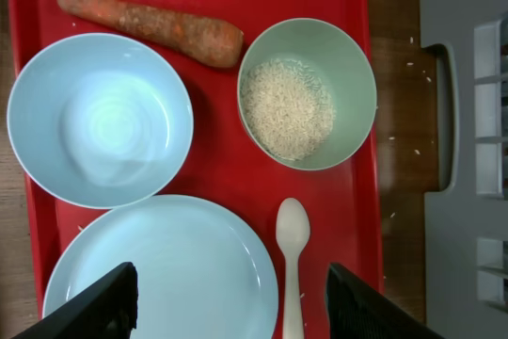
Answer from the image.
**Question:** How far to the side of the end effector does the bowl at (100,119) lie?
**Answer:** 10.9 centimeters to the left to line up with the bowl at (100,119).

**Question:** Is the white spoon less than 8.9 centimeters away from the gripper tips or not? Answer yes or no.
**Answer:** no

**Question:** what's the in-plane offset to the carrot from the tool tip's line
**Answer:** You'd go 2.5 centimeters to the left and 6.2 centimeters up.

**Question:** Distance from the jaw tips to the bowl at (100,119) along the approach axis?
**Answer:** Roughly 17.0 centimeters ahead of the tips.

**Question:** left/right distance from the fingertips to the pale-blue plate at (194,250)
**Answer:** 3.4 centimeters to the left, roughly.

**Question:** If we only count the gripper's forward direction, how far is the pale-blue plate at (194,250) from the fingertips?
**Answer:** About 13.9 centimeters along the axis.

